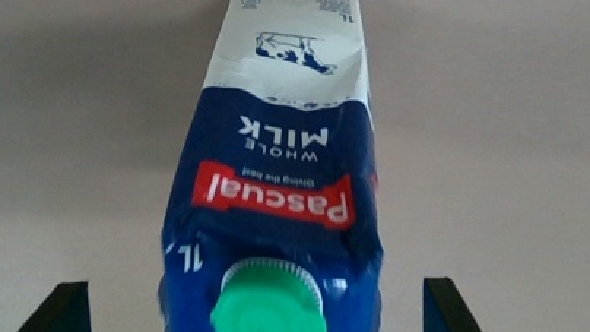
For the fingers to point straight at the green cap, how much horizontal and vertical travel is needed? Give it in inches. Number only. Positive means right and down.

0.1, 0.3

